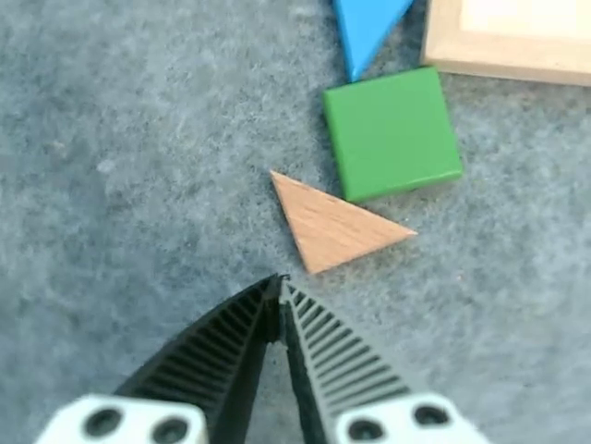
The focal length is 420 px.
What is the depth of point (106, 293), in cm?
13.8
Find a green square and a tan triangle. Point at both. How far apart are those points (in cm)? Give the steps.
Green square: pixel (392, 136), depth ≈ 12.7 cm
Tan triangle: pixel (335, 231), depth ≈ 12.6 cm
Offset in the image plane ≈ 3.4 cm
Depth offset = 12.7 - 12.6 = 0.1 cm
Total distance = √(offset in the image plane² + depth offset²) = √(3.4² + 0.1²) = 3.4 cm
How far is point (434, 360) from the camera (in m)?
0.130
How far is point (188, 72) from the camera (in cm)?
14.1
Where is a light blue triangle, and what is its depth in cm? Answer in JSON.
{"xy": [366, 20], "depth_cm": 13.0}
